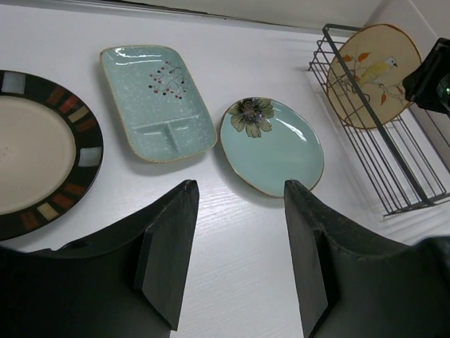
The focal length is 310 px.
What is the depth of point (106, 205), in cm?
38.3
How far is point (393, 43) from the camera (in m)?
0.574
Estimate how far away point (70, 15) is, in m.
0.511
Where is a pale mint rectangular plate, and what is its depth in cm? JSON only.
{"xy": [156, 102], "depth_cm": 48.7}
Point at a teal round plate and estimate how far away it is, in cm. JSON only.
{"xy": [271, 145], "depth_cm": 54.5}
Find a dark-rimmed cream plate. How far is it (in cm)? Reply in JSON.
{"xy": [34, 154], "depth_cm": 37.0}
